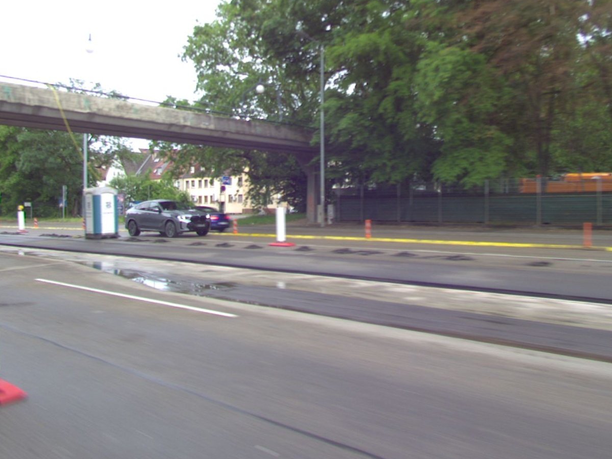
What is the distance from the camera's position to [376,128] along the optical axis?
27085 millimetres

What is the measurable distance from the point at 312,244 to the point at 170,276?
24.5 ft

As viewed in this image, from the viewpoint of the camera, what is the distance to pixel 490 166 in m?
24.3

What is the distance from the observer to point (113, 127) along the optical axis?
68.8 feet

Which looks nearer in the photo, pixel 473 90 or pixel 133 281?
pixel 133 281

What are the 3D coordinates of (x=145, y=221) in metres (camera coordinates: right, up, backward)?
(-7.44, 0.38, -23.37)

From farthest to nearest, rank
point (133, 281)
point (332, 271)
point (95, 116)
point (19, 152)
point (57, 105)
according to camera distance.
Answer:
point (19, 152), point (95, 116), point (57, 105), point (332, 271), point (133, 281)

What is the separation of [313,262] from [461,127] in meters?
15.6

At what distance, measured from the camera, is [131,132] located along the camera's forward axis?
74.2 ft

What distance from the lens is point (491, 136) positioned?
1022 inches

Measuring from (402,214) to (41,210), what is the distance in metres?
46.0

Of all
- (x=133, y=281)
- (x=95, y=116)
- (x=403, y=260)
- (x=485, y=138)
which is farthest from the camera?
(x=485, y=138)

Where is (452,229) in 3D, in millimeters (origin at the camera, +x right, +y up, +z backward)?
(7091, 33, -25111)

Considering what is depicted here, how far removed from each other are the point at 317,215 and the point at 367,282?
2486 cm

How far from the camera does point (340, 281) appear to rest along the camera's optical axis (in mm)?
9706

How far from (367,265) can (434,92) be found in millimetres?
14077

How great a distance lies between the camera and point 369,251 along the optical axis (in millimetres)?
14530

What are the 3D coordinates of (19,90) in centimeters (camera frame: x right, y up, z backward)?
(-1019, 479, -1750)

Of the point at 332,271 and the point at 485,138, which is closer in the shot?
the point at 332,271

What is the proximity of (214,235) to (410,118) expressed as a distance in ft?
36.3

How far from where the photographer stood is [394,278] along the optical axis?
9.70 m

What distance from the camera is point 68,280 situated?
1032 cm

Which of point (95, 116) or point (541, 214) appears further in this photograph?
point (541, 214)
